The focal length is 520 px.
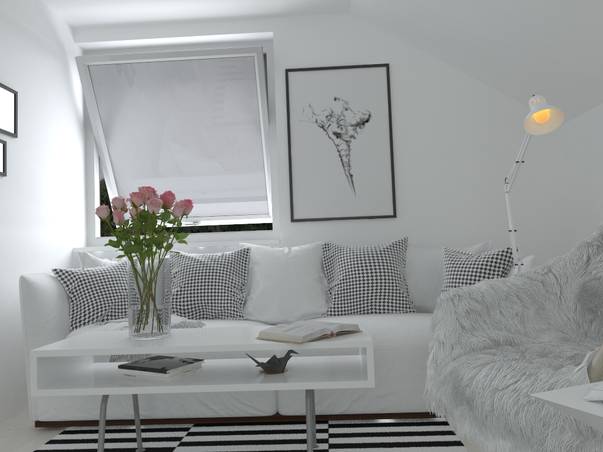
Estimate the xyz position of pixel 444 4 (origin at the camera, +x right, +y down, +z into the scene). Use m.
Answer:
(0.80, -1.25, 2.94)

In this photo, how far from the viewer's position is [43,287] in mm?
2681

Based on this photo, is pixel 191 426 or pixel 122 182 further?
pixel 122 182

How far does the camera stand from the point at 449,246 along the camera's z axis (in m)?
3.54

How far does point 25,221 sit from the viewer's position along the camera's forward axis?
3.03m

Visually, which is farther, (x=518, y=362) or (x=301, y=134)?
(x=301, y=134)

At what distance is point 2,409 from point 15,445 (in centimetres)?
48

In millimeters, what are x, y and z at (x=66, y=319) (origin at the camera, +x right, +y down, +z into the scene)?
(-1249, 499, 2773)

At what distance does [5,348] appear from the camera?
2.80m

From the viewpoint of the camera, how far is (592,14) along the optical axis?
2379 mm

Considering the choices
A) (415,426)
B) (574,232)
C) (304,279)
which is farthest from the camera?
(574,232)

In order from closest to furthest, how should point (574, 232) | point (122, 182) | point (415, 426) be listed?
point (415, 426)
point (574, 232)
point (122, 182)

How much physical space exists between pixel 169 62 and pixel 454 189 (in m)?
2.15

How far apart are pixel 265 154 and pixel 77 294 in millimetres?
1678

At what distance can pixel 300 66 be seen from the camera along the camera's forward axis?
3.65 metres

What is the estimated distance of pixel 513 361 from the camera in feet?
4.93

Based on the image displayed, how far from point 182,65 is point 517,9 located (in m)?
2.16

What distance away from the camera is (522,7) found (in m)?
2.60

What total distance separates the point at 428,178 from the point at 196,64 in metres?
1.79

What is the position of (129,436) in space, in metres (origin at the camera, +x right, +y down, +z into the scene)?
(-0.80, 0.98, 2.42)

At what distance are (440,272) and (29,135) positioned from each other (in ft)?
8.37

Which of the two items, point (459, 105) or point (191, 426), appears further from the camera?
point (459, 105)

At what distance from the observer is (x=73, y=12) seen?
3484 mm
